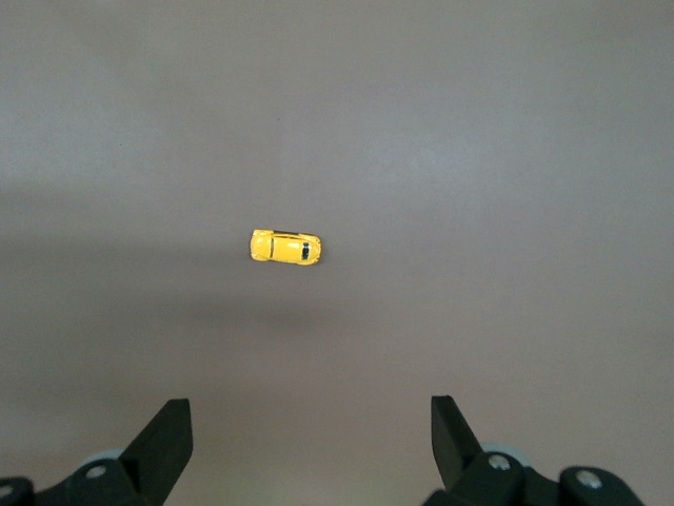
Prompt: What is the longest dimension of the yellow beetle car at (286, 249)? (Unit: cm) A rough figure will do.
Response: approximately 10 cm

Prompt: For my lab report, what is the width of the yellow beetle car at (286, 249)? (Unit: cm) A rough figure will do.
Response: approximately 4 cm

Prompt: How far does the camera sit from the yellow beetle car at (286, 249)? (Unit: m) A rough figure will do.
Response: approximately 0.57 m

